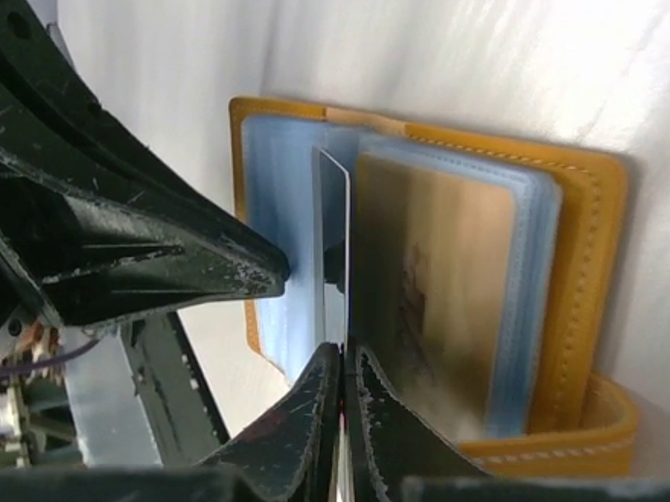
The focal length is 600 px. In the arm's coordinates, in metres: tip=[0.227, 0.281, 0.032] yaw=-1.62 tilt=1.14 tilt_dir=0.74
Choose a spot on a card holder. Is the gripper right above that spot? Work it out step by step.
Card holder: pixel (565, 444)
Spot straight below the gripper: (387, 346)
Gap right in the image ≈ 0.063 m
Gap up in the image ≈ 0.001 m
Image right, in the arm's axes = (cos(yaw), sin(yaw)) = (cos(-1.62), sin(-1.62)) = (-0.049, -0.999)
Image up, in the arm's axes = (-sin(yaw), cos(yaw)) = (0.999, -0.049)
Move = gap right × image right + gap up × image up = 0.063 × (-0.049, -0.999) + 0.001 × (0.999, -0.049) = (-0.002, -0.063) m
Target = tip + move = (0.227, 0.281) + (-0.002, -0.063) = (0.225, 0.218) m
Length of the move = √((-0.002)² + (-0.063)²) = 0.063 m
Lined up (within 0.02 m)? 0.063 ≥ 0.02, so no
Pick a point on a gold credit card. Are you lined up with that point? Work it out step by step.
Gold credit card: pixel (433, 230)
Spot straight below the gripper: (387, 346)
Gap right in the image ≈ 0.017 m
Gap up in the image ≈ 0.032 m
Image right, in the arm's axes = (cos(yaw), sin(yaw)) = (cos(-1.62), sin(-1.62)) = (-0.049, -0.999)
Image up, in the arm's axes = (-sin(yaw), cos(yaw)) = (0.999, -0.049)
Move = gap right × image right + gap up × image up = 0.017 × (-0.049, -0.999) + 0.032 × (0.999, -0.049) = (0.031, -0.019) m
Target = tip + move = (0.227, 0.281) + (0.031, -0.019) = (0.258, 0.262) m
Length of the move = √(0.031² + (-0.019)²) = 0.036 m
Lined up (within 0.02 m)? 0.036 ≥ 0.02, so no
